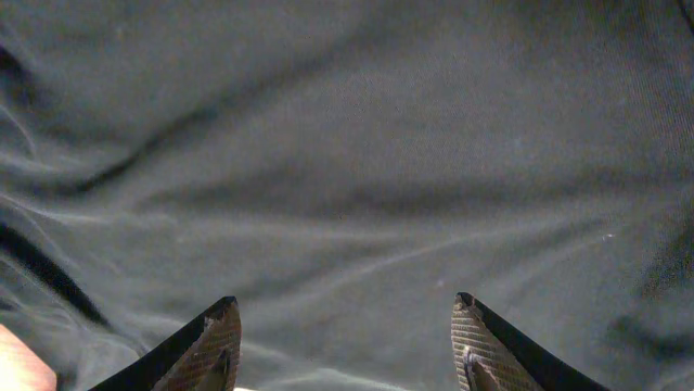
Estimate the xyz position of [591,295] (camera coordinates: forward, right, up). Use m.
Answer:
(0.198, 0.141, -0.058)

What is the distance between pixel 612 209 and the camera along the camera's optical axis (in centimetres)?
17.3

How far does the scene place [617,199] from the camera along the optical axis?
0.17 meters

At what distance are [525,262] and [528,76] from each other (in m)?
0.10

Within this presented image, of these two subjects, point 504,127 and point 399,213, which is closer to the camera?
point 504,127

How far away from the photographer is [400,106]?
170mm

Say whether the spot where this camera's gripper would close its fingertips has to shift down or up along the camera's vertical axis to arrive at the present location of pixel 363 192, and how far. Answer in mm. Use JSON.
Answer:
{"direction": "up", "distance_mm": 35}

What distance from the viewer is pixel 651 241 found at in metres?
0.18

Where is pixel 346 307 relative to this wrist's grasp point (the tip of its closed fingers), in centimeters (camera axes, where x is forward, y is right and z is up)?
(14.4, 0.2, -4.2)

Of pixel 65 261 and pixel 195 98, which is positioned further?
pixel 65 261

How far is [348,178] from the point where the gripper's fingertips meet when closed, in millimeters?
108

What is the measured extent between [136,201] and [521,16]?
0.24 m

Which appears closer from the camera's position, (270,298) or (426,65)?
(426,65)

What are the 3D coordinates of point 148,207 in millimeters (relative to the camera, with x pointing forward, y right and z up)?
(233, -130, -9)

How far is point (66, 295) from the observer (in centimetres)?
29.7

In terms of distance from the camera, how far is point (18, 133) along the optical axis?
0.22 m

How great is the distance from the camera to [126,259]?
10.27 inches

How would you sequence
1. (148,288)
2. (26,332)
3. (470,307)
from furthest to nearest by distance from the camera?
(26,332)
(148,288)
(470,307)

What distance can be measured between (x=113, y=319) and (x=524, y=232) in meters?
0.33

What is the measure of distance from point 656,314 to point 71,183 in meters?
0.37

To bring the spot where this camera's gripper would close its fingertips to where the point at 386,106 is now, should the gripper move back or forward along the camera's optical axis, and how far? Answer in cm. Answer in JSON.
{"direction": "forward", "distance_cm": 7.6}

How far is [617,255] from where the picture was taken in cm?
18.4

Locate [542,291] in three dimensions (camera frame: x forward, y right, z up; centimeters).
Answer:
(20.3, 11.6, -5.7)

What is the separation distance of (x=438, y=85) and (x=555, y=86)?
0.163 feet

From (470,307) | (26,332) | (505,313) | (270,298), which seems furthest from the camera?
(26,332)

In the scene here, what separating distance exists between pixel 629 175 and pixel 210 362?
0.626 feet

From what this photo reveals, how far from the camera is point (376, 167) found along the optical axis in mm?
187
